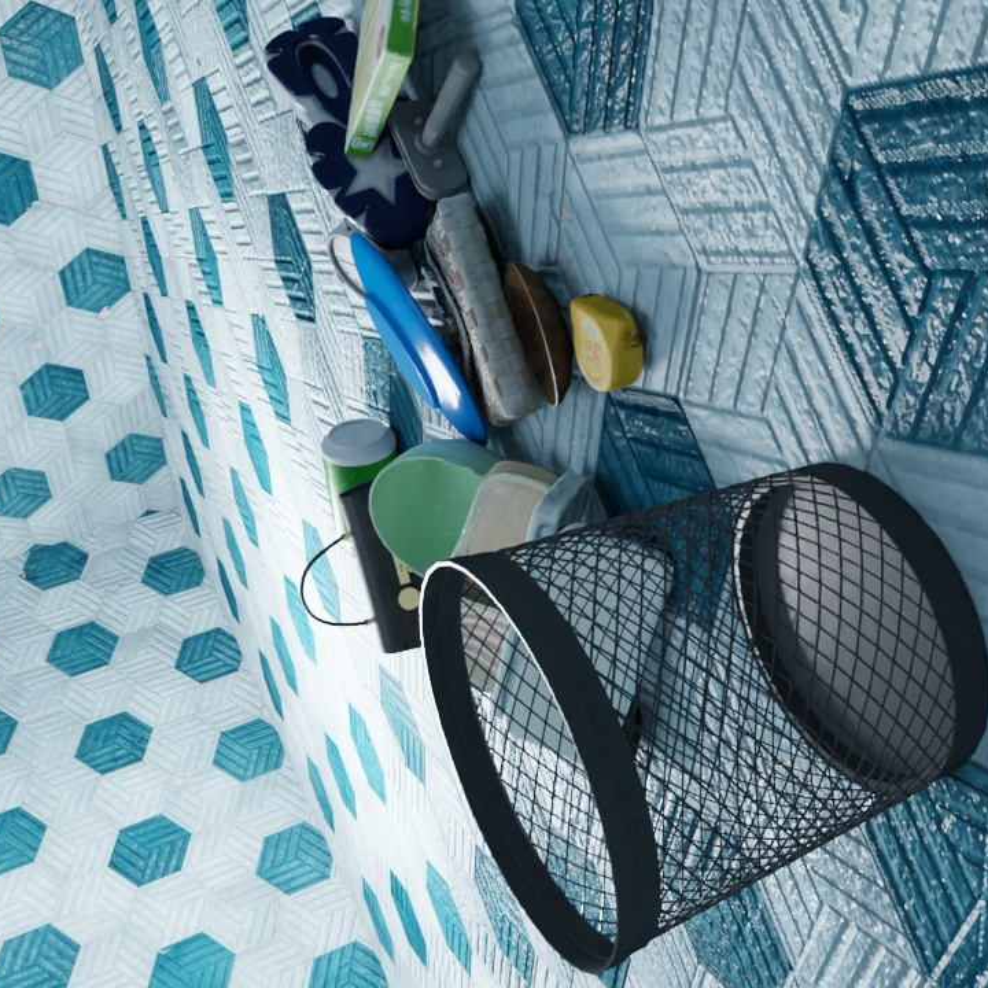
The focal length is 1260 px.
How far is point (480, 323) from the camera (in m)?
1.008
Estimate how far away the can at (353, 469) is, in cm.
147.5
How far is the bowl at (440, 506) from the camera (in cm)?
114.2
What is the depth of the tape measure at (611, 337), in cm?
86.4
